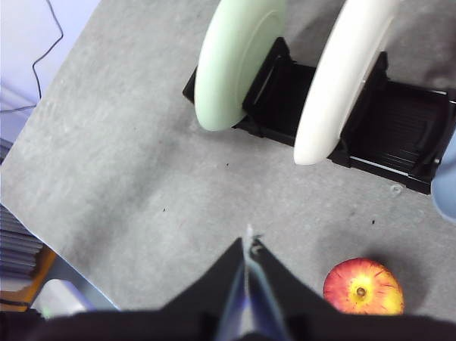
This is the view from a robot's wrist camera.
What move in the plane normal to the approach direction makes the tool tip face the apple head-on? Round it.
The in-plane displacement between the gripper axis and the apple amounts to 10 cm to the right and 13 cm down.

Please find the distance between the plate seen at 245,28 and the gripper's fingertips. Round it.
Straight-line range from the fingertips to the plate seen at 245,28: 28 cm.

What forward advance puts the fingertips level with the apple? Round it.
The gripper's remaining advance to be level with the apple is 14 cm.

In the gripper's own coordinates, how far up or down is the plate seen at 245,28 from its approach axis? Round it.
In gripper coordinates, the vertical correction needed to align with the plate seen at 245,28 is 9 cm up.

